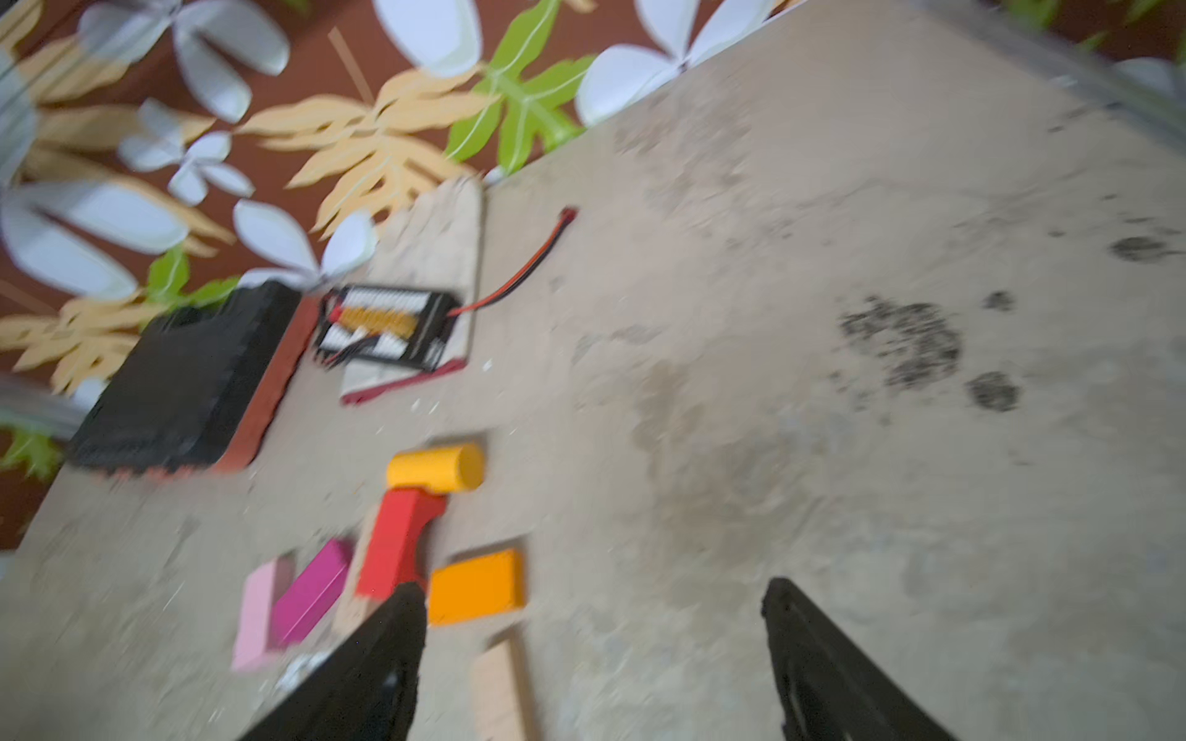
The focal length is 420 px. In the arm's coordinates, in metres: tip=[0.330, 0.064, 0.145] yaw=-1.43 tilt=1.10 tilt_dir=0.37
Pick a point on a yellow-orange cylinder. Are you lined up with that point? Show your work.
Yellow-orange cylinder: at (442, 469)
Where the gripper would land if lowered straight down: (704, 634)
Gap right in the picture ~ -0.148 m
Gap up in the picture ~ 0.090 m
Picture right, in the arm's axes = (cos(yaw), sin(yaw)) = (cos(-1.43), sin(-1.43)) = (0.140, -0.990)
Picture up, in the arm's axes = (-sin(yaw), cos(yaw)) = (0.990, 0.140)
Move = gap right * picture right + gap up * picture up = -0.148 * (0.140, -0.990) + 0.090 * (0.990, 0.140) = (0.068, 0.159) m
New position = tip + move = (0.330, 0.064) + (0.068, 0.159) = (0.398, 0.223) m
Length of the move = sqrt(0.068**2 + 0.159**2) = 0.173 m
Lined up (within 0.02 m)? 0.173 >= 0.02, so no
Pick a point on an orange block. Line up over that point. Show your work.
Orange block: at (475, 588)
Where the gripper would land if lowered straight down: (704, 634)
Gap right in the picture ~ -0.124 m
Gap up in the picture ~ 0.025 m
Picture right, in the arm's axes = (cos(yaw), sin(yaw)) = (cos(-1.43), sin(-1.43)) = (0.140, -0.990)
Picture up, in the arm's axes = (-sin(yaw), cos(yaw)) = (0.990, 0.140)
Move = gap right * picture right + gap up * picture up = -0.124 * (0.140, -0.990) + 0.025 * (0.990, 0.140) = (0.007, 0.126) m
New position = tip + move = (0.330, 0.064) + (0.007, 0.126) = (0.337, 0.190) m
Length of the move = sqrt(0.007**2 + 0.126**2) = 0.126 m
Lined up to begin with (within 0.02 m)? 0.126 >= 0.02, so no
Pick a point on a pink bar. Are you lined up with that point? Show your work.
Pink bar: at (298, 611)
Where the gripper would land if lowered straight down: (704, 634)
Gap right in the picture ~ -0.269 m
Gap up in the picture ~ 0.020 m
Picture right, in the arm's axes = (cos(yaw), sin(yaw)) = (cos(-1.43), sin(-1.43)) = (0.140, -0.990)
Picture up, in the arm's axes = (-sin(yaw), cos(yaw)) = (0.990, 0.140)
Move = gap right * picture right + gap up * picture up = -0.269 * (0.140, -0.990) + 0.020 * (0.990, 0.140) = (-0.018, 0.269) m
New position = tip + move = (0.330, 0.064) + (-0.018, 0.269) = (0.312, 0.333) m
Length of the move = sqrt((-0.018)**2 + 0.269**2) = 0.270 m
Lined up (within 0.02 m)? 0.270 >= 0.02, so no
